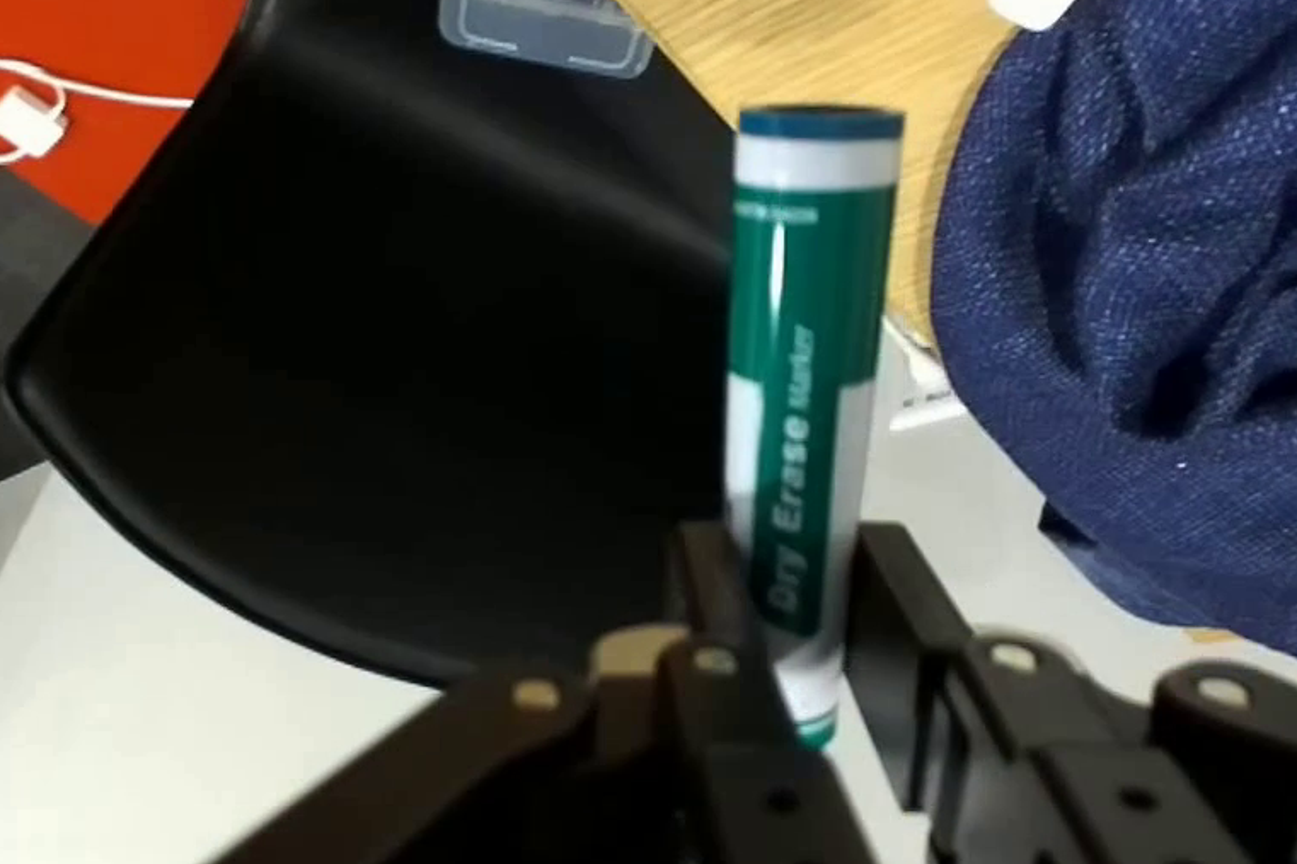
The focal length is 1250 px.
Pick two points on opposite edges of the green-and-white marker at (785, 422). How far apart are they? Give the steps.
True size ≈ 1.7 cm
Edges: (727, 418), (868, 429)
Apparent size = √((868 - 727)² + (429 - 418)²) = 141 px
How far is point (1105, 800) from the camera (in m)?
0.10
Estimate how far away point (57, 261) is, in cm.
168.0
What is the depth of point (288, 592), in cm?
65.8
